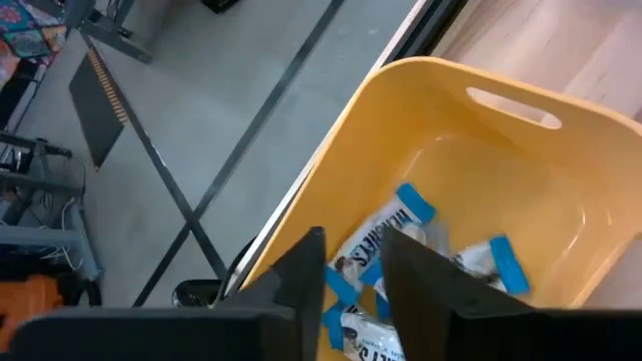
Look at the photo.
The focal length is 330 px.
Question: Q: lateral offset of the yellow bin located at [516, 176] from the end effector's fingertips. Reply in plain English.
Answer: To line the gripper up with the yellow bin located at [516, 176], it needs to move 10.8 cm to the right.

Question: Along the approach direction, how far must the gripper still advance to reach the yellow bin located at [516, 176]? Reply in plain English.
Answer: Along the tool axis, the yellow bin located at [516, 176] sits beyond the tool tip by 9.3 cm.

